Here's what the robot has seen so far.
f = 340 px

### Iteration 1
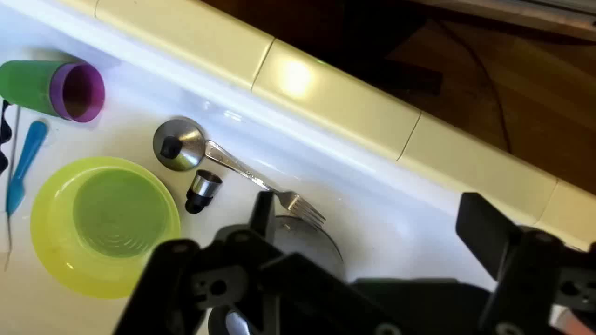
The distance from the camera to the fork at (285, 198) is 0.50 m.

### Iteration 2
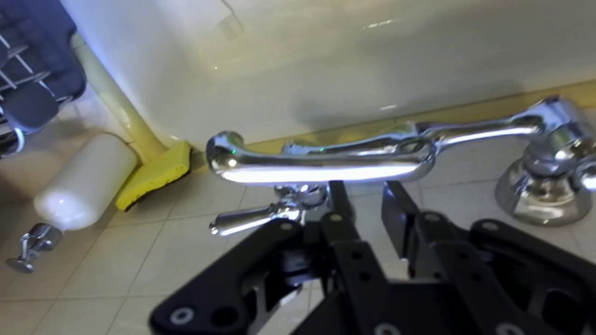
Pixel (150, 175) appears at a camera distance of 0.48 m.
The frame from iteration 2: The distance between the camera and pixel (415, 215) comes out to 0.13 m.

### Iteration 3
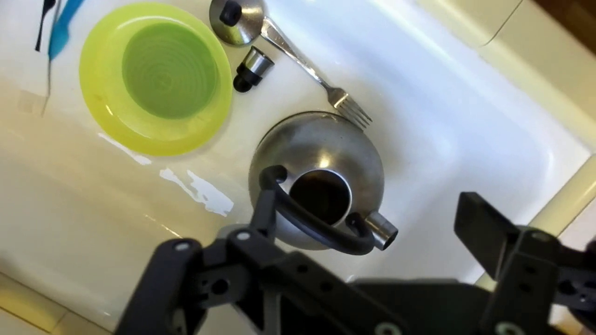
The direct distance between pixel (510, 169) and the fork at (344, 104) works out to 0.23 m.
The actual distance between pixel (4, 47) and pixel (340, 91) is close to 0.47 m.
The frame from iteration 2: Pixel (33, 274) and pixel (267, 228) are 0.51 m apart.

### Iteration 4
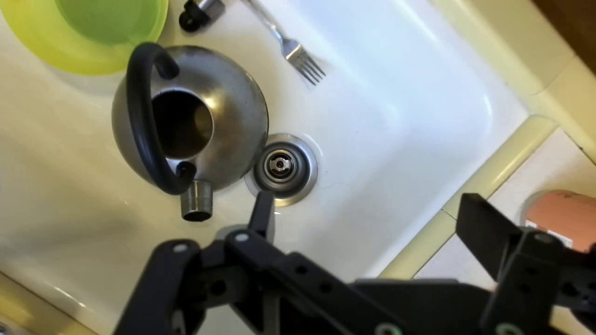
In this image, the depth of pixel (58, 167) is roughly 0.48 m.
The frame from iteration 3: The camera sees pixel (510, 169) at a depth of 0.42 m.
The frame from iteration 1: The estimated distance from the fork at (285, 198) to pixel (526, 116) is 1.18 m.
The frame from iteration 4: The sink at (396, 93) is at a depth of 0.49 m.
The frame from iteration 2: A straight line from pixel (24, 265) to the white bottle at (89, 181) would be 0.11 m long.
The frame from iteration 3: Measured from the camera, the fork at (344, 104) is 0.49 m away.
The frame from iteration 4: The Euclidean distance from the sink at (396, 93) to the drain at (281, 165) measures 0.19 m.
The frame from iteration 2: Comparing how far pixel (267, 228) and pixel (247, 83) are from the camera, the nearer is pixel (267, 228).
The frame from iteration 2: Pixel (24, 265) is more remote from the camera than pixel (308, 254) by 0.26 m.
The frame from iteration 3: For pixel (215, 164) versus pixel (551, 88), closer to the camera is pixel (551, 88).
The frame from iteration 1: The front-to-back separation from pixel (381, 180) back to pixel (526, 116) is 0.91 m.
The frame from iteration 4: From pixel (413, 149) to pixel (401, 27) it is 0.19 m.
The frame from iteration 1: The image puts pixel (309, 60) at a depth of 0.32 m.
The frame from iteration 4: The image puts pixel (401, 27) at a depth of 0.36 m.
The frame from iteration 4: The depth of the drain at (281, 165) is 0.50 m.
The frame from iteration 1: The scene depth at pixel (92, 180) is 0.44 m.
